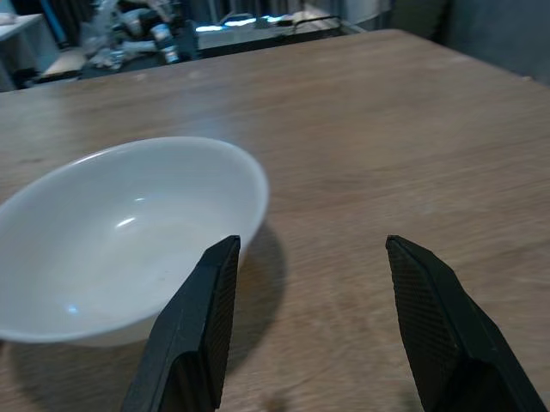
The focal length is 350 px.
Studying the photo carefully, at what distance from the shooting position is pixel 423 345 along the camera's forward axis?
0.081 metres

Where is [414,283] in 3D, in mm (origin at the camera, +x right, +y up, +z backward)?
(36, -21, -88)

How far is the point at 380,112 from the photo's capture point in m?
0.350

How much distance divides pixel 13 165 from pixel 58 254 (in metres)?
0.186

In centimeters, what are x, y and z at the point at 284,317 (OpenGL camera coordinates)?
(0.5, -5.6, -16.9)

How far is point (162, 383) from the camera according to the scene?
59 mm

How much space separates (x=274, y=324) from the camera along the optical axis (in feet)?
0.545

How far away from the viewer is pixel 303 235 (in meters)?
0.214

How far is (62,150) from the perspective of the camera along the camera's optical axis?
345 millimetres

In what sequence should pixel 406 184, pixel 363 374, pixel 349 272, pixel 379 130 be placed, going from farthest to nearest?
pixel 379 130
pixel 406 184
pixel 349 272
pixel 363 374

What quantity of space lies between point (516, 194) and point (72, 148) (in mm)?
384

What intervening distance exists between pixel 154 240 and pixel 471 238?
0.187 metres

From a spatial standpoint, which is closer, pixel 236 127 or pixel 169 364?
pixel 169 364

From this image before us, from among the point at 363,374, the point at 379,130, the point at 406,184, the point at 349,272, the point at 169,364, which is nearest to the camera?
the point at 169,364

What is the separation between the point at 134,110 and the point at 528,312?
413mm

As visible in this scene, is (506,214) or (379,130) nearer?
(506,214)

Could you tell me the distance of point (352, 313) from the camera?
0.545 ft

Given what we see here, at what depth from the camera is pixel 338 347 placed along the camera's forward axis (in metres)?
0.154

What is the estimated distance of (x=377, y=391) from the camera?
0.451 ft

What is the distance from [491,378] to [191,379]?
0.183ft

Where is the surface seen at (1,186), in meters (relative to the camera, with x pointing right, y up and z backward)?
(-0.234, 0.012, -0.296)

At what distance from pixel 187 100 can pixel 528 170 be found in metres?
0.353

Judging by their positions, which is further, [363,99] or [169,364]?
[363,99]
